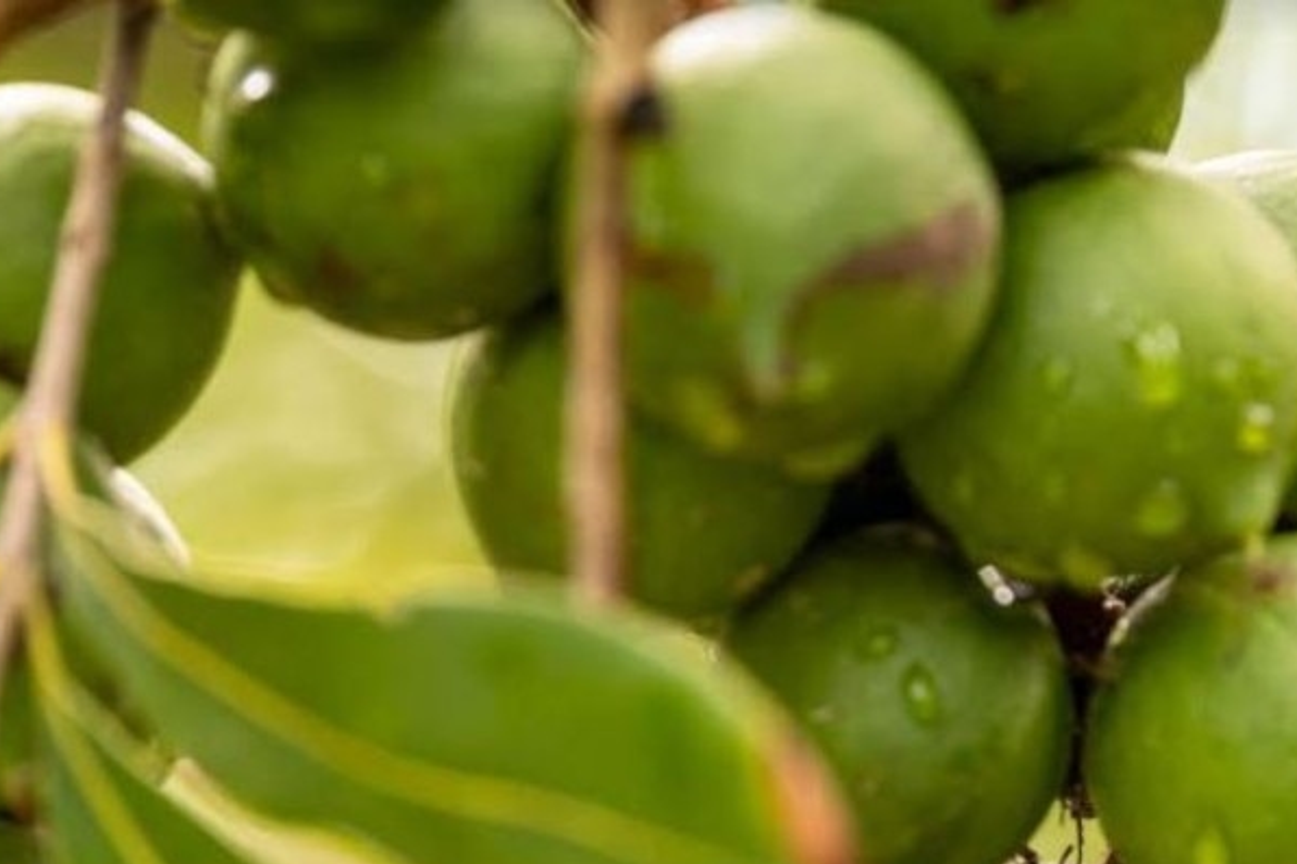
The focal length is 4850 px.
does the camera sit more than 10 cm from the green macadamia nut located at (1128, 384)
Yes
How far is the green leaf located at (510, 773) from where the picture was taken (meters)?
Close to 0.317 m.
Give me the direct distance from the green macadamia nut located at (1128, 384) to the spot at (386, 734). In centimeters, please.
About 6.7 cm apart.
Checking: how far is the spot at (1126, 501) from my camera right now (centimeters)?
36.1 cm or so.
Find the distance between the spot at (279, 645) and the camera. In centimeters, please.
The camera is 33.2 cm from the spot at (279, 645).
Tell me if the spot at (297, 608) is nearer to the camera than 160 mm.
No
